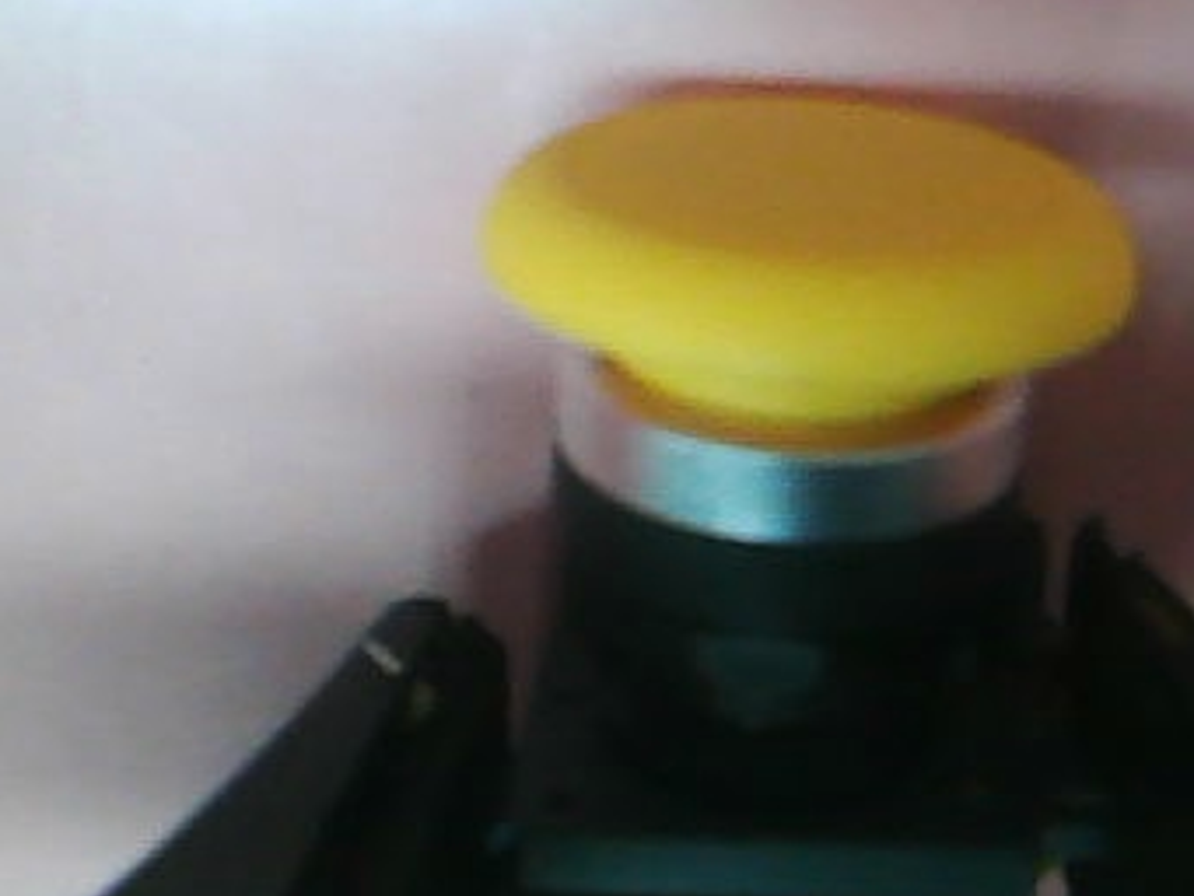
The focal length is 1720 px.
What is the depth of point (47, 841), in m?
0.138
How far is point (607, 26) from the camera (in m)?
0.121
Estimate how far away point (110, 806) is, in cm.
13.7
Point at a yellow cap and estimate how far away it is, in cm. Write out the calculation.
Position in the image: (789, 257)
Endpoints: (491, 262), (1132, 262)
Apparent size = 1132 − 491 = 641 px
Real size ≈ 3.8 cm
Distance from the camera = focal length × real size / apparent size = 1720 × 3.8 / 641 = 10.2 cm
